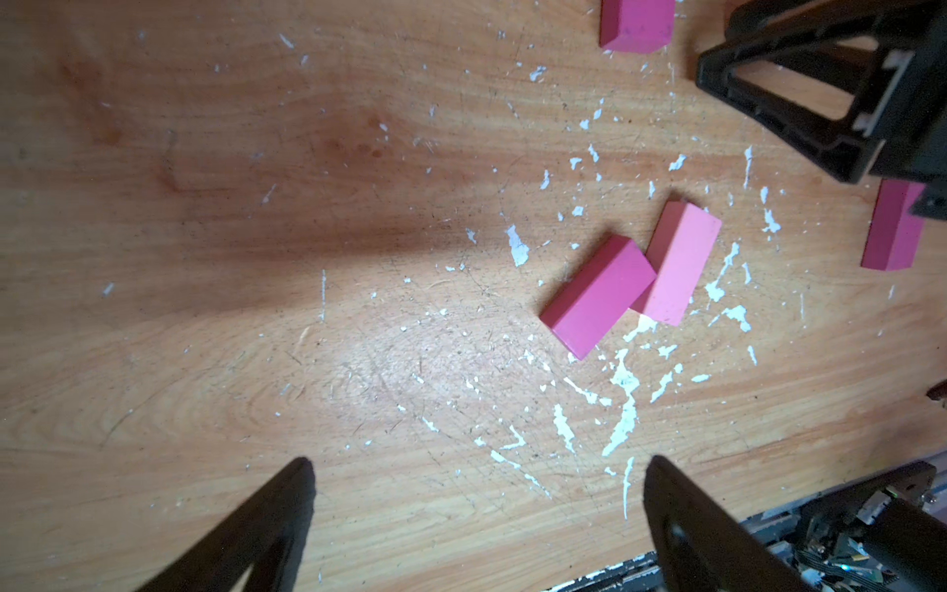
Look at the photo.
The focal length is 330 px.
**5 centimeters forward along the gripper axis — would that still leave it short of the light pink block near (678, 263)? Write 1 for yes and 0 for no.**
1

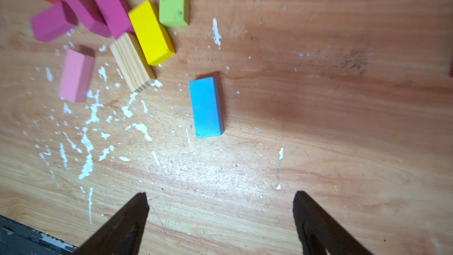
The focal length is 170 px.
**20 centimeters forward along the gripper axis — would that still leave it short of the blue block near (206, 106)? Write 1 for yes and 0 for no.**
0

